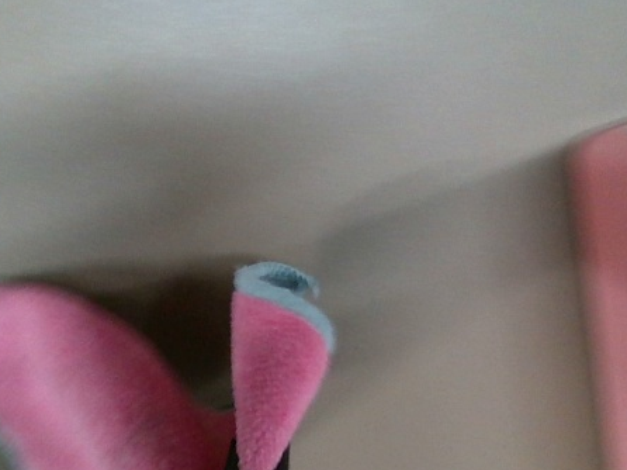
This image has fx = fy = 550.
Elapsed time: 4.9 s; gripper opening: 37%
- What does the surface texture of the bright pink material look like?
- It looks soft and fuzzy, with a short nap.
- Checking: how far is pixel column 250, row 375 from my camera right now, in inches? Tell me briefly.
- I'd say 5.5 inches.
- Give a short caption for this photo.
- Pink fabric above a pale surface
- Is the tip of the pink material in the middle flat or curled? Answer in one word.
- Curled
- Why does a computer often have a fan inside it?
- The fan moves air through the computer to keep its parts from overheating.
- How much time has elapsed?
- 4.9 s
